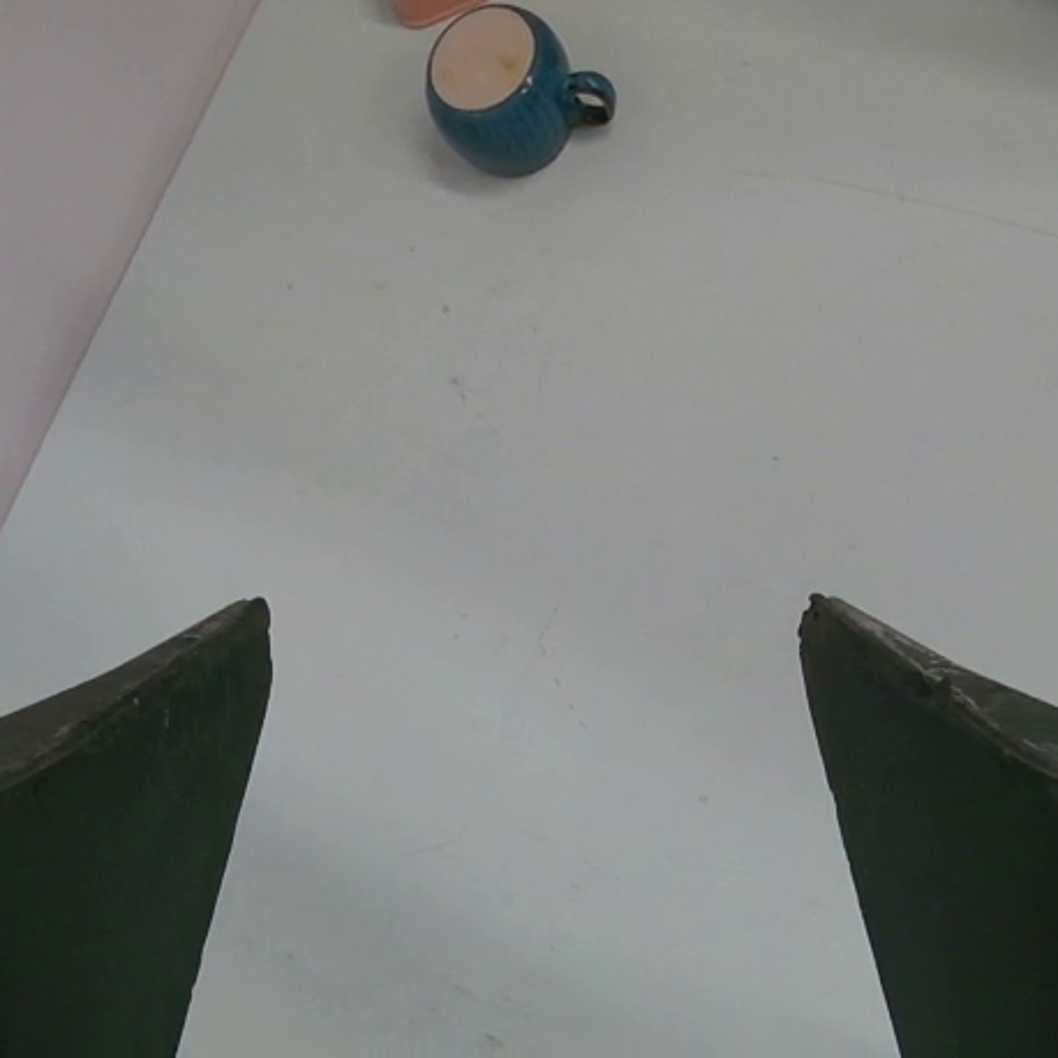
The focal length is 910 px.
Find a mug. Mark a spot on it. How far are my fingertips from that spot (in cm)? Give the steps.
Where the fingertips would meet: at (534, 618), depth ~ 14.9 cm
Mug: at (504, 98), depth ~ 49.3 cm
Ahead = object depth - fingertip depth = 49.3 - 14.9 = 34.4 cm
Right of the fingertips ~ -2.1 cm
Down from the fingertips ~ -24.4 cm
Distance = sqrt(ahead**2 + right**2 + down**2) = sqrt(34.4**2 + (-2.1)**2 + (-24.4)**2) = 42.2 cm
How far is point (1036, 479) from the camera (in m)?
0.439
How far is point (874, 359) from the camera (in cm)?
47.1
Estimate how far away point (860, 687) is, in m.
0.121
